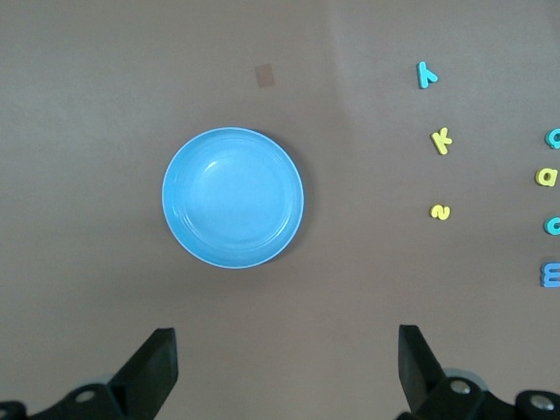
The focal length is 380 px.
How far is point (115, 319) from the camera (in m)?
0.57
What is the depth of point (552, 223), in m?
0.53
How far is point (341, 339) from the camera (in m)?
0.57
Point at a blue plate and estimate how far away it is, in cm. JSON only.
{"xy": [233, 189], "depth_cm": 53.6}
